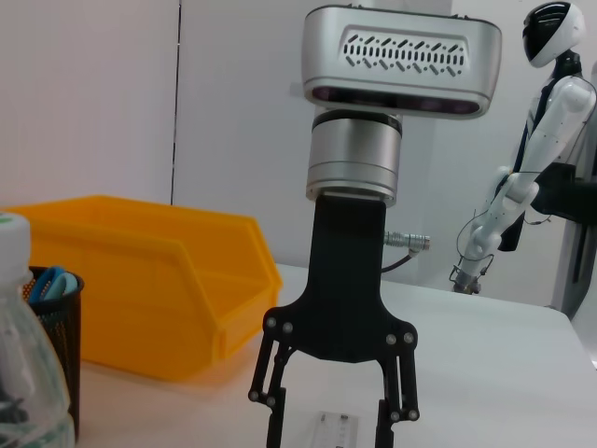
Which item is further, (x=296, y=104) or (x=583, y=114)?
(x=583, y=114)

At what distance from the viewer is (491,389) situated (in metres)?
0.493

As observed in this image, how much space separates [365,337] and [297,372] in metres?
0.247

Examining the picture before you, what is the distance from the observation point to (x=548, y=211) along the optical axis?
199.1cm

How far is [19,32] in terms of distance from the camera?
571 millimetres

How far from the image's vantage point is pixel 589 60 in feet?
7.100

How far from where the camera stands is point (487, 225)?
6.248 ft

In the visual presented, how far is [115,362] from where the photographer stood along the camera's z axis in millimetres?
464

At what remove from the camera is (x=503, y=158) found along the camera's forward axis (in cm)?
216.7

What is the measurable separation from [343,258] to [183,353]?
22.4cm

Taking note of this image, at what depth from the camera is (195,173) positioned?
2.944ft

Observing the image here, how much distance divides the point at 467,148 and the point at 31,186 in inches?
73.54

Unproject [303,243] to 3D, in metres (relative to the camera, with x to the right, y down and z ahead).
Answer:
(0.017, 0.025, 0.865)

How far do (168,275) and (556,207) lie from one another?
183.9 cm

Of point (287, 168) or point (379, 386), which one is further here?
point (287, 168)

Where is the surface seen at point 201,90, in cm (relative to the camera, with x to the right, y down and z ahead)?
(-13.9, -21.0, 87.5)

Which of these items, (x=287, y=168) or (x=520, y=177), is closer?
(x=287, y=168)

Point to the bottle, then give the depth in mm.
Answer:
[29,373], 174 mm

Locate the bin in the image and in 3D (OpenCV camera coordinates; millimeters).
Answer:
[141, 280], at (-115, 41, 435)
